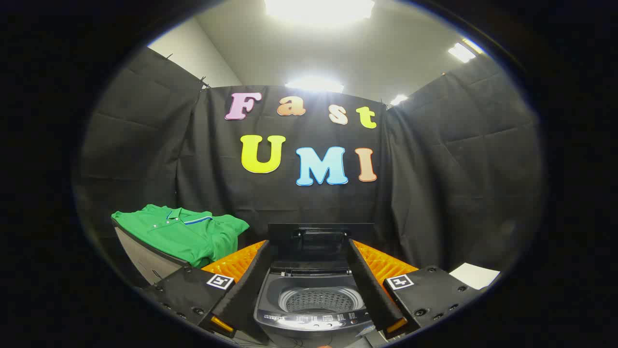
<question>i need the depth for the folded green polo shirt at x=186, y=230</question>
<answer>Approx. 10.5 inches.</answer>
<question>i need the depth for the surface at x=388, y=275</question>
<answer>Approx. 3.0 inches.</answer>
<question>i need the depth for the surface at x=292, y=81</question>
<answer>Approx. 89.0 inches.</answer>
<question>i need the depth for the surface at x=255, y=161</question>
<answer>Approx. 40.5 inches.</answer>
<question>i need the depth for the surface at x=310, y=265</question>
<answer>Approx. 18.9 inches.</answer>
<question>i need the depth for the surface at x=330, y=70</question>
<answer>Approx. 75.8 inches.</answer>
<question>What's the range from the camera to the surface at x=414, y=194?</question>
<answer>Approx. 36.5 inches.</answer>
